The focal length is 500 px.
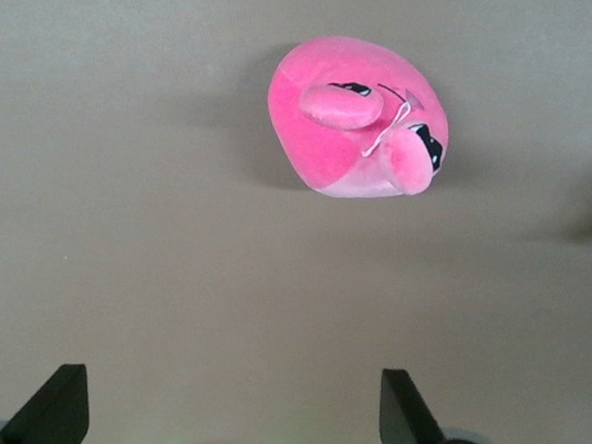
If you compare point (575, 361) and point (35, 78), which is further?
point (575, 361)

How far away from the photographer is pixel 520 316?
618 mm

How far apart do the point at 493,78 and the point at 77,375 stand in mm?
525

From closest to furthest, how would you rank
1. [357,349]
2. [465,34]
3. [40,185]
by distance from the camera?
[465,34], [40,185], [357,349]

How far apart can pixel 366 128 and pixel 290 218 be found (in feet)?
0.689

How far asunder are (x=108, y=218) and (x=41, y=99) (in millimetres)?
156

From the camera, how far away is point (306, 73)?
440 millimetres

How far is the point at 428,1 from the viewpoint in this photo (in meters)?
0.521

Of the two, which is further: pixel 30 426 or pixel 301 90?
pixel 301 90

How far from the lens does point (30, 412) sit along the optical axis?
0.391ft

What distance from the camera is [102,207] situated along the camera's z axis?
582 millimetres

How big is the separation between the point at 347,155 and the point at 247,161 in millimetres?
179

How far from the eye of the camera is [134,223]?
587 millimetres

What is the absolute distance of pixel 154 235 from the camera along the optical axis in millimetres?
592

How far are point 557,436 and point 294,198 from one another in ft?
1.519

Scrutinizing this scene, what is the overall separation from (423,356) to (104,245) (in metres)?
0.417

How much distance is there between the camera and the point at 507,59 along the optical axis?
1.761 ft

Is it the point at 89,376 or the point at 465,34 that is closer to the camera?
the point at 465,34

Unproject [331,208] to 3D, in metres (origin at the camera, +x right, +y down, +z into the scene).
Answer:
(0.041, -0.016, 0.582)

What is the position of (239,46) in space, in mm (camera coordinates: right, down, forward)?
(-61, -190, 533)

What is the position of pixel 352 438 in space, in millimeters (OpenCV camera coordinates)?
(74, 287, 668)

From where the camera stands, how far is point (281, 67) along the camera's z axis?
1.547ft

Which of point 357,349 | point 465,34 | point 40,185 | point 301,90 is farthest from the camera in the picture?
point 357,349
